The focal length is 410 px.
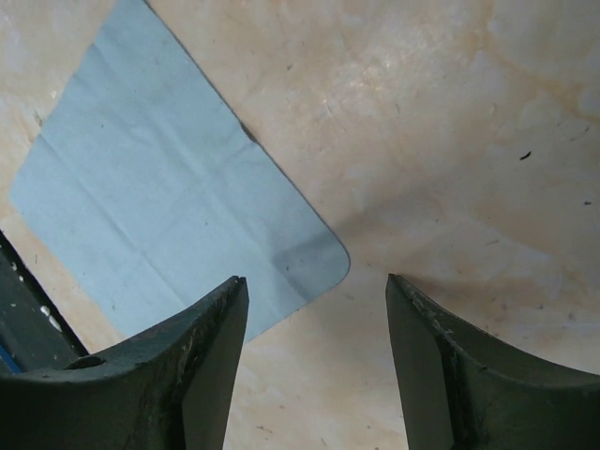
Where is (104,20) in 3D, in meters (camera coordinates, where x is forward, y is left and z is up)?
(0.160, 0.075, 0.079)

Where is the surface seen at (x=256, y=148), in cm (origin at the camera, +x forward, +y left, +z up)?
(15.3, 1.6, 2.8)

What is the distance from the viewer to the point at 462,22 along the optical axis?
112 millimetres

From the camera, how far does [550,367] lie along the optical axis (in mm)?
69

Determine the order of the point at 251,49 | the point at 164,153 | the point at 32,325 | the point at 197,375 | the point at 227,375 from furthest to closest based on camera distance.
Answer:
the point at 32,325 > the point at 164,153 > the point at 251,49 > the point at 227,375 > the point at 197,375

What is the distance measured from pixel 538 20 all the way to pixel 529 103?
0.071 feet

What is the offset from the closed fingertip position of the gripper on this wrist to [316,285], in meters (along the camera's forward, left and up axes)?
(0.015, 0.000, -0.003)

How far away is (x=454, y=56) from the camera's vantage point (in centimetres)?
11.6

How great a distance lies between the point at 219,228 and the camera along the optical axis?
0.17 metres

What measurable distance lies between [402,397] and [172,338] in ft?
0.24

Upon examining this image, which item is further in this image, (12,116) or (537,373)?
(12,116)

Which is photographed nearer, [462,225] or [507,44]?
[507,44]

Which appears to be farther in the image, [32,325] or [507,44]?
[32,325]

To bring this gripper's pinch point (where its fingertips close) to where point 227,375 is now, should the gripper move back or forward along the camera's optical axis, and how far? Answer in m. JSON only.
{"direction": "back", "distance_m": 0.030}

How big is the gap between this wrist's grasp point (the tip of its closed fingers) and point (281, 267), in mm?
23

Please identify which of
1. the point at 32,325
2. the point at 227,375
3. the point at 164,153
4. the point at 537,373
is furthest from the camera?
the point at 32,325

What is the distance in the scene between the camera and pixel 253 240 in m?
0.17

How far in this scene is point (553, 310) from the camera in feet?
0.42

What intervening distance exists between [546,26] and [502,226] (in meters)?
0.06

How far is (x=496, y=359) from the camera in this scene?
73 millimetres

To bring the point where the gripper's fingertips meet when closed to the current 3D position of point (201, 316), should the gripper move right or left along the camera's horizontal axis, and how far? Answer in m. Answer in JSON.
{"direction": "left", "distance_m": 0.031}

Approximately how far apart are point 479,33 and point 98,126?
0.504ft

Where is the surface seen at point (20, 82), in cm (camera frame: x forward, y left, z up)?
(18.9, 12.5, 6.4)

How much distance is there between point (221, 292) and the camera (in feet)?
0.41

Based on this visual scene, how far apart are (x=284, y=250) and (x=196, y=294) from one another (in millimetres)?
55

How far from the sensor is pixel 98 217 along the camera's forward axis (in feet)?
0.66

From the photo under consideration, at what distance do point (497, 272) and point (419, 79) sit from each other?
0.225 feet
